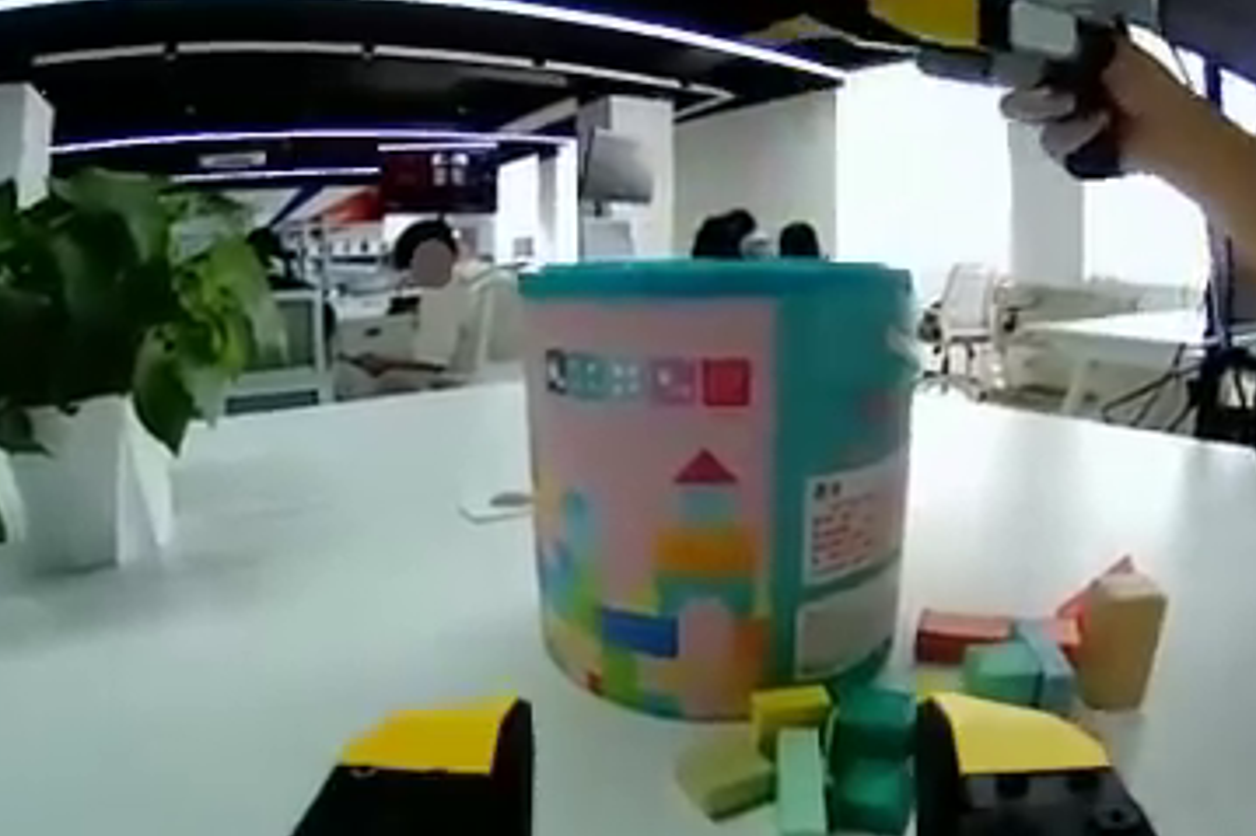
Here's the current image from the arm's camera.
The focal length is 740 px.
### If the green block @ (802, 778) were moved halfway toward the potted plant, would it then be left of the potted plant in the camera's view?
No

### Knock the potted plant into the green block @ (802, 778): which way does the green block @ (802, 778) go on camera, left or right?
Right

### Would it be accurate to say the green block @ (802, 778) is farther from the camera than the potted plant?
No

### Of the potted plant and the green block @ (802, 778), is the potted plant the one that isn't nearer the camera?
Yes

